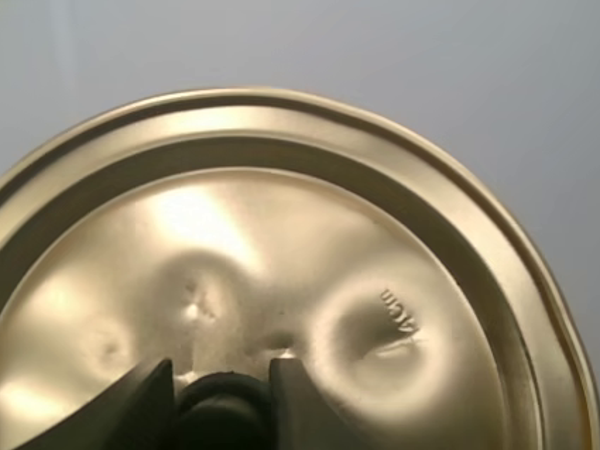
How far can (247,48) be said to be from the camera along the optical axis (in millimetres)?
387

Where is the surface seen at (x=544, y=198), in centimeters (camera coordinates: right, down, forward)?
(19.0, -2.1, 43.5)

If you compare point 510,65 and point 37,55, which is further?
point 510,65

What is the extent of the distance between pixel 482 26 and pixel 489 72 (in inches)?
1.36

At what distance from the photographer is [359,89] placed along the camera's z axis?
401mm

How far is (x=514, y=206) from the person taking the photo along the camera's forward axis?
1.410 ft

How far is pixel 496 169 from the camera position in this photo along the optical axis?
0.425 meters

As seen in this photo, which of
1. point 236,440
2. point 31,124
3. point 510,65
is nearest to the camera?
point 236,440

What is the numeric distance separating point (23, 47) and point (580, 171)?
42.1 centimetres

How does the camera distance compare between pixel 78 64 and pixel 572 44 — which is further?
pixel 572 44

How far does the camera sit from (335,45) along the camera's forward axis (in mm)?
398

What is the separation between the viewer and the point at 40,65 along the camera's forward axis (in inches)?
14.38

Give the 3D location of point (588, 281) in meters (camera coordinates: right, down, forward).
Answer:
(0.233, 0.046, 0.449)

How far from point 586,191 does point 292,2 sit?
0.890 ft

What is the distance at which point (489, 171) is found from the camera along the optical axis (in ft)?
1.389

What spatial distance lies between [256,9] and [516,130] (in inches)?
8.44

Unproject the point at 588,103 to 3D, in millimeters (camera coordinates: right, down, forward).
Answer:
(225, -95, 438)

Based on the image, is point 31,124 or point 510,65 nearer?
point 31,124

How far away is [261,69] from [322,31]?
53 mm

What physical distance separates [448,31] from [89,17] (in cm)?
25.5

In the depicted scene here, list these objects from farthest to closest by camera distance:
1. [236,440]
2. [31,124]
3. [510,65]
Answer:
[510,65] > [31,124] > [236,440]

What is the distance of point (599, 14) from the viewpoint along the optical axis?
0.435m

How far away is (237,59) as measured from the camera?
15.15 inches
